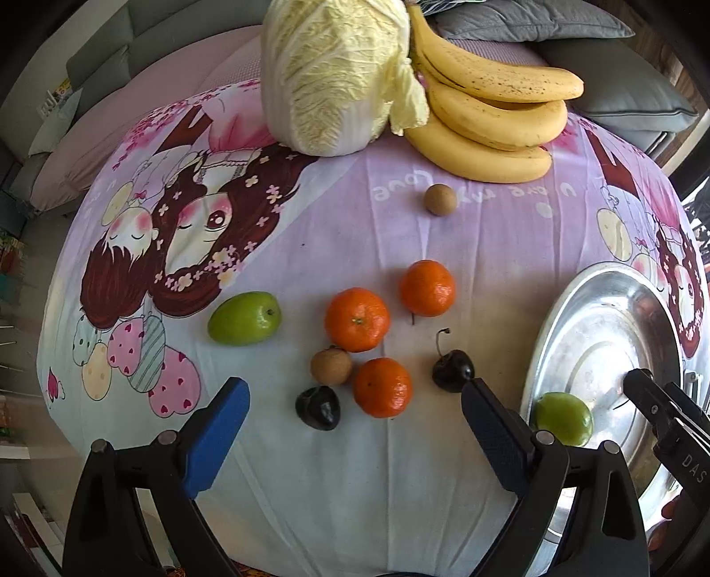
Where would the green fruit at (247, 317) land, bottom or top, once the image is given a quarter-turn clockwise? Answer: Top
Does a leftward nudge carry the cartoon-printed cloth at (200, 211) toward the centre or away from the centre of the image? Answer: Away from the centre
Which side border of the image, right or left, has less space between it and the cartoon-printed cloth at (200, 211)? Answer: Left
